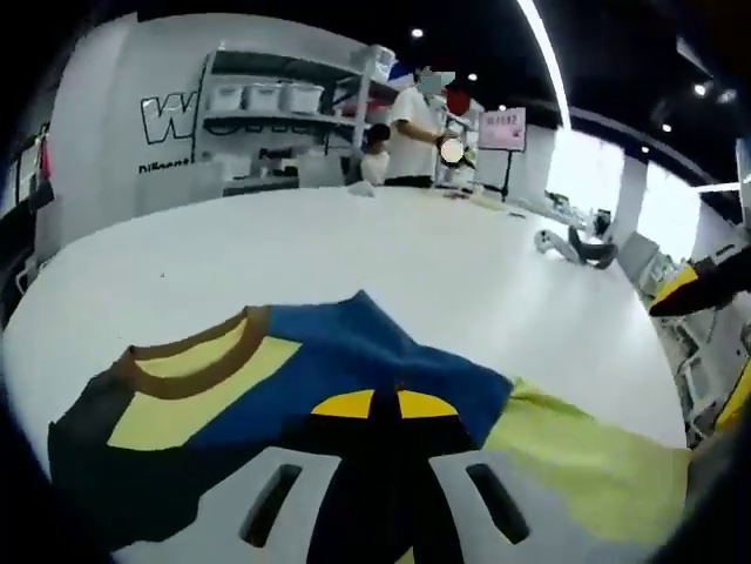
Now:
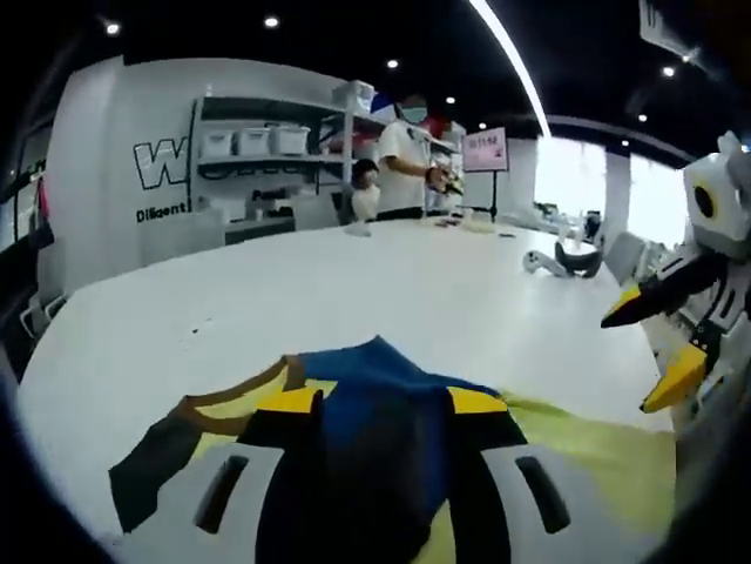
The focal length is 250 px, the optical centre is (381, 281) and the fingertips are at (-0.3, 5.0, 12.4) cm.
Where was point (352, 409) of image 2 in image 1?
[316, 382]
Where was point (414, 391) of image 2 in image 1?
[398, 364]
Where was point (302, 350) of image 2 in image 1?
[271, 303]
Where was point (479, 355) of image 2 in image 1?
[473, 334]
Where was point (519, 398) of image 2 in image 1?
[532, 390]
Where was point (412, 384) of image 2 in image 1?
[398, 359]
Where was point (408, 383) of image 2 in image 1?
[394, 356]
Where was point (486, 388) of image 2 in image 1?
[494, 372]
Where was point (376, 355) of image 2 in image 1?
[358, 316]
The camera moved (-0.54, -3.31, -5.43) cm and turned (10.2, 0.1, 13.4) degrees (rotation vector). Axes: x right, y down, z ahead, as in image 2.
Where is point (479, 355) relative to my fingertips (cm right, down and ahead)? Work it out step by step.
Match in image 1: (473, 334)
Lens distortion: too large to triangulate
Depth by eye ≈ 26.8 cm
Right of the camera ≈ 11.5 cm
Down from the camera ≈ 8.7 cm
From the fingertips = (right, down, depth) - fingertips = (11.5, 8.7, 26.8) - (-0.3, 5.0, 12.4) = (11.8, 3.7, 14.4) cm
Is that point where the fingertips would close? no
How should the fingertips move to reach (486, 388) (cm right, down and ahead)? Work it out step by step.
Match in image 1: (494, 372)
Lens distortion: too large to triangulate
Depth by eye ≈ 19.9 cm
Right of the camera ≈ 9.6 cm
Down from the camera ≈ 9.8 cm
From the fingertips = (right, down, depth) - fingertips = (9.6, 9.8, 19.9) - (-0.3, 5.0, 12.4) = (9.9, 4.8, 7.5) cm
Is that point where the fingertips would close? no
